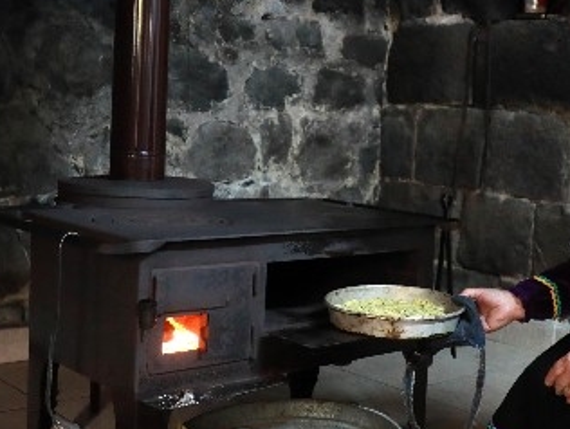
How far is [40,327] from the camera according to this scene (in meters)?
2.28

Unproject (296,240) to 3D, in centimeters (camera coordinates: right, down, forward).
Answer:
(3, 6, 212)

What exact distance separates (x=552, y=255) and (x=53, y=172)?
1886 millimetres

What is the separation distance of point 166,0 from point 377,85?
183 centimetres

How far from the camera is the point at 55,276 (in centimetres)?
218

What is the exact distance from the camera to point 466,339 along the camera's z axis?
6.95 feet

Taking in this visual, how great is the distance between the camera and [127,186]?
2.44m

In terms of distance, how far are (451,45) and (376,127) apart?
546 millimetres

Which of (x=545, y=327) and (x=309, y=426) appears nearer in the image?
(x=309, y=426)

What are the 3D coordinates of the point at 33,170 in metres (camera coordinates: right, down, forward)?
(-0.87, -0.15, 3.31)

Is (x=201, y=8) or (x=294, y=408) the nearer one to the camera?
(x=294, y=408)

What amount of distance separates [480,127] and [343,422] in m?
2.01

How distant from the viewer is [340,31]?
4.09m

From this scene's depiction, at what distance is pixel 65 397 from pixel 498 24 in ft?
7.11

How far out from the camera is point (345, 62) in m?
4.13

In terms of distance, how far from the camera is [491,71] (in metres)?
3.80

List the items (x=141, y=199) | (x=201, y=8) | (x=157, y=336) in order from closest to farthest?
(x=157, y=336), (x=141, y=199), (x=201, y=8)

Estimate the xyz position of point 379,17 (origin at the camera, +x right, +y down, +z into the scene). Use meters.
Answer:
(0.42, -0.88, 4.22)

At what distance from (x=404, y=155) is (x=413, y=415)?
200 cm

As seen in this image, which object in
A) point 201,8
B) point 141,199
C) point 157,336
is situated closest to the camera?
point 157,336

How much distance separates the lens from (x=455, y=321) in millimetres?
2077

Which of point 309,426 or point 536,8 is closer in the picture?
point 309,426

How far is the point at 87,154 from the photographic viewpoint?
11.2 ft
